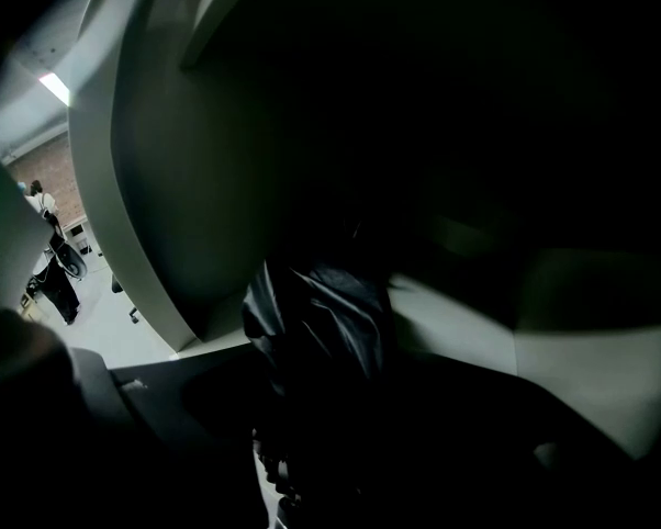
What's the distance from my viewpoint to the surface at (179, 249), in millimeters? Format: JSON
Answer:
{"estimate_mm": 97}
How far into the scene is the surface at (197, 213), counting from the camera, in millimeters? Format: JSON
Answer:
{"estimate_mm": 99}
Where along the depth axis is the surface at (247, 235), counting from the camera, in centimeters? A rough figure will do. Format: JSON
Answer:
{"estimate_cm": 14}
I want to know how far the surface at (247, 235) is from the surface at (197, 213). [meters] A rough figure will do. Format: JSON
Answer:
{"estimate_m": 0.05}
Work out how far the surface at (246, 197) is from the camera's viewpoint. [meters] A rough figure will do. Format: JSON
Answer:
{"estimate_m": 0.13}
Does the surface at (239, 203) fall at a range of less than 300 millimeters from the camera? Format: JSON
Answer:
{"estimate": true}
